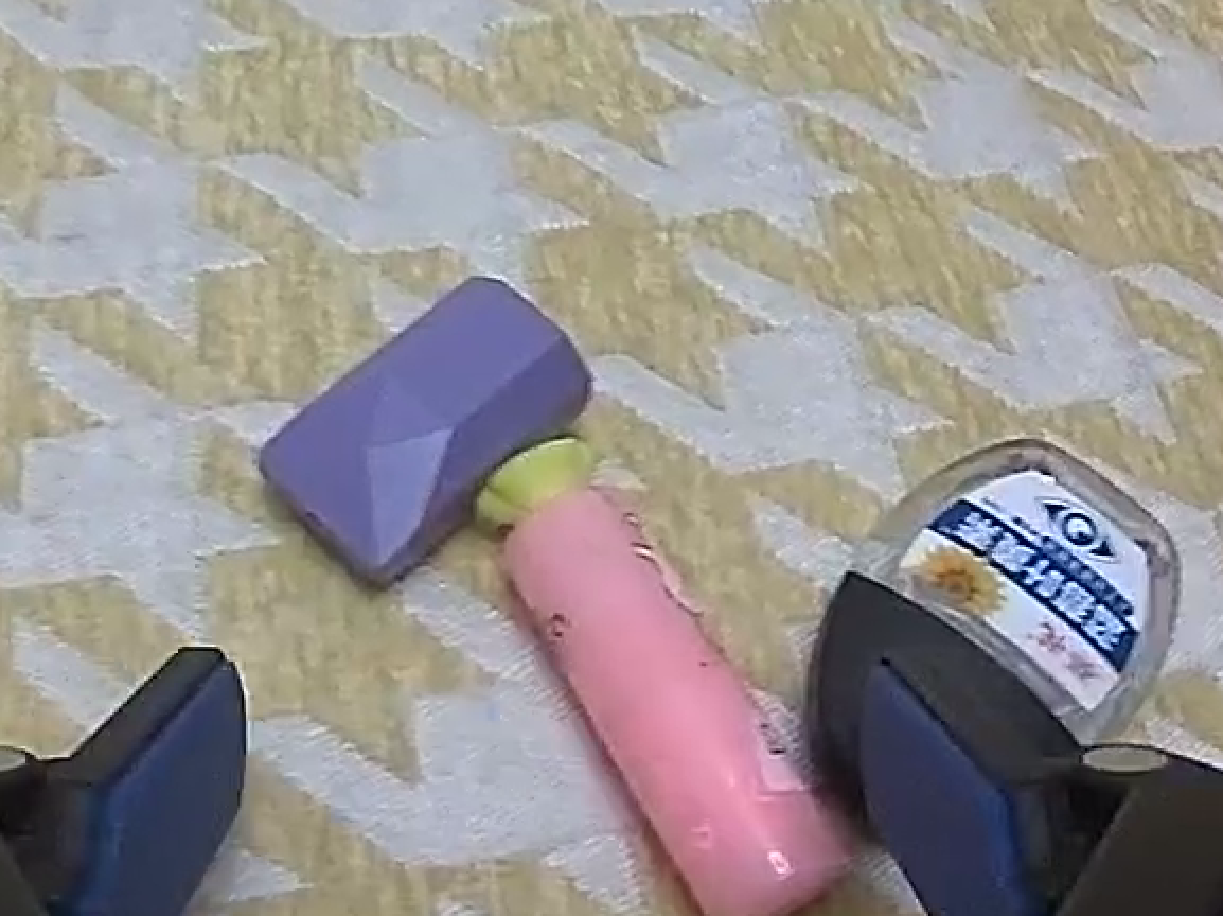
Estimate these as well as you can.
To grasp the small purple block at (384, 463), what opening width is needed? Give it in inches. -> 0.8 in
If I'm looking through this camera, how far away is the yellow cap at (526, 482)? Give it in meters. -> 0.182 m
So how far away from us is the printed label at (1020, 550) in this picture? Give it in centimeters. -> 18.1 cm
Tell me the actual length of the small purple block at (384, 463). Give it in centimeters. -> 3.8 cm
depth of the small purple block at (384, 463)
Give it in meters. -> 0.183 m
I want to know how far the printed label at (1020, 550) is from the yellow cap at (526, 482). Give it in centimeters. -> 5.9 cm
